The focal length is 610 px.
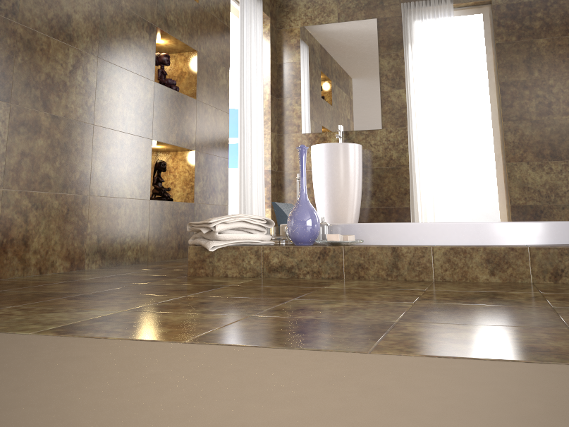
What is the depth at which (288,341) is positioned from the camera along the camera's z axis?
45.5 inches

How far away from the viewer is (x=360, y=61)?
5.65m

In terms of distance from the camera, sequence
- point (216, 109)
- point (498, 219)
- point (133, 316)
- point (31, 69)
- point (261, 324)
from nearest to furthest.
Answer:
1. point (261, 324)
2. point (133, 316)
3. point (31, 69)
4. point (216, 109)
5. point (498, 219)

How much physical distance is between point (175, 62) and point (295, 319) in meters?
3.23

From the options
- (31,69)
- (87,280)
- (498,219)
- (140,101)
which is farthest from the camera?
(498,219)

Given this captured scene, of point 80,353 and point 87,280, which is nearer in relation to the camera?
point 80,353

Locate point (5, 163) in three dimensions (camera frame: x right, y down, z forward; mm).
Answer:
(-1153, -205, 2518)

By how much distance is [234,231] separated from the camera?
2624 millimetres

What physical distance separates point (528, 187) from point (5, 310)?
4571 millimetres

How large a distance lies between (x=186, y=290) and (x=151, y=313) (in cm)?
54

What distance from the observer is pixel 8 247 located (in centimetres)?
257

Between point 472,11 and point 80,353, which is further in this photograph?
point 472,11

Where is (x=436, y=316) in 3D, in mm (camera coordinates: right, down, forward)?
(341, 223, 1442)

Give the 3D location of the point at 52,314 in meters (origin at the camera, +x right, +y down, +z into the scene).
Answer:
(-0.55, 0.23, 1.52)

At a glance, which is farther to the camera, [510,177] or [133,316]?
[510,177]

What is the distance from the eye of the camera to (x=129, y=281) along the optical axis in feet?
7.93

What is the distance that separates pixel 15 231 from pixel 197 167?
68.8 inches

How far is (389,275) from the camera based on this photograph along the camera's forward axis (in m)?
2.38

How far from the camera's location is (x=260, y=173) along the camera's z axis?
5.29 meters

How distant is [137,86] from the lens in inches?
136

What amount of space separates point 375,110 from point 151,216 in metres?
2.72

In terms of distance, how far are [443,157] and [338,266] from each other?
3252mm

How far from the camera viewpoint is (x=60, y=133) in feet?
9.30
